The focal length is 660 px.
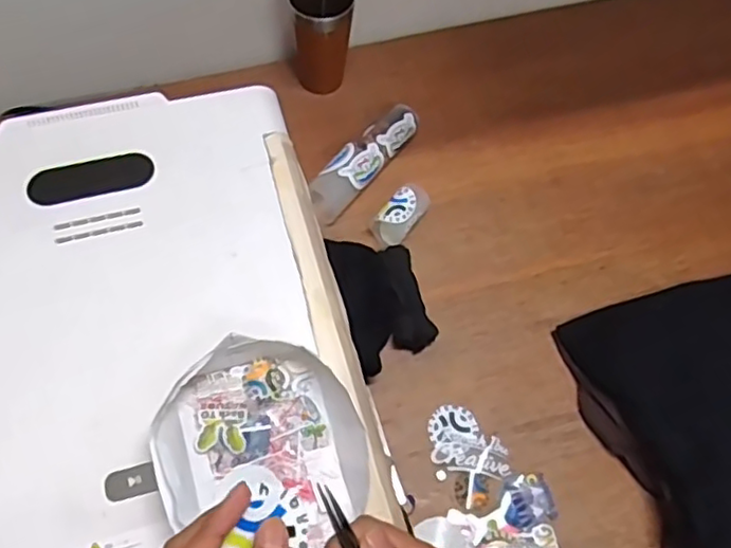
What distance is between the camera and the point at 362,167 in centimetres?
84.2

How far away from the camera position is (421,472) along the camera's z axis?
0.731 m

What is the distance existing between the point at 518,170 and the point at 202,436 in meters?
0.577

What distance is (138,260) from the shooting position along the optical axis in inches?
24.73

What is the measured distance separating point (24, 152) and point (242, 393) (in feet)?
1.130

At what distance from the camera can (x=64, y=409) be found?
0.564 metres

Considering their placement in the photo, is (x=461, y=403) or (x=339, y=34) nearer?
(x=461, y=403)

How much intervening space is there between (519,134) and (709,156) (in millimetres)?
249

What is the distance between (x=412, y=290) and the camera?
2.594 ft

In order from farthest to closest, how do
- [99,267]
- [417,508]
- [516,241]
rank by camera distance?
1. [516,241]
2. [417,508]
3. [99,267]

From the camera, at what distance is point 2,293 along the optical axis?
598 millimetres

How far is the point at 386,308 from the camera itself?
769mm

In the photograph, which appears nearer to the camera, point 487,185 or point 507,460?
point 507,460

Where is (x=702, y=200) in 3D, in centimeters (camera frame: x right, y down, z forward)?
(45.0, -9.8, 89.6)

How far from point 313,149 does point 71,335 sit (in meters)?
0.448

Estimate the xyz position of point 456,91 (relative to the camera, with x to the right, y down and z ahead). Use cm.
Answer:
(13.0, -26.1, 95.0)

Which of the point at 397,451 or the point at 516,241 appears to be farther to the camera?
the point at 516,241

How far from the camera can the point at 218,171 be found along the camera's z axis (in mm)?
669

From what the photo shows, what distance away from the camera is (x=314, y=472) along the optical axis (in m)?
0.548

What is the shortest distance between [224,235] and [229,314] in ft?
0.270

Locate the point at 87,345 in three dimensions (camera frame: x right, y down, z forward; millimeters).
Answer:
(-252, 65, 590)

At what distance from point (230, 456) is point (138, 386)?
0.359 feet

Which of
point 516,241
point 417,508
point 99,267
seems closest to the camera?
point 99,267
